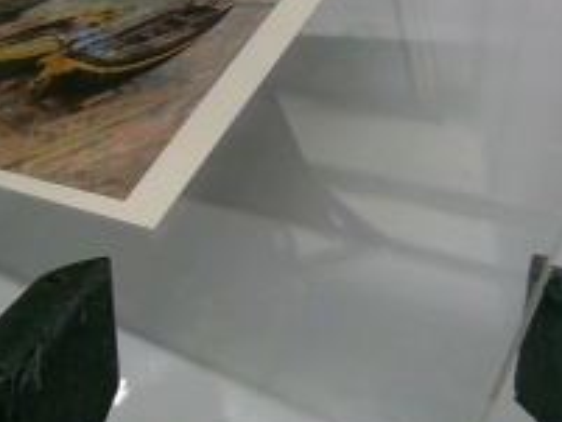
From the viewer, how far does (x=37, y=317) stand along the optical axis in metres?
0.073

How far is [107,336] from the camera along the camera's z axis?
8.5 centimetres

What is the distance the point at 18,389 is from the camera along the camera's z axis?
0.204 feet

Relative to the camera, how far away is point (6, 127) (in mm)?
184

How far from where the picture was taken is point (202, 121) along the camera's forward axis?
160mm

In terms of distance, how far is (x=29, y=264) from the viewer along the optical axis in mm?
221
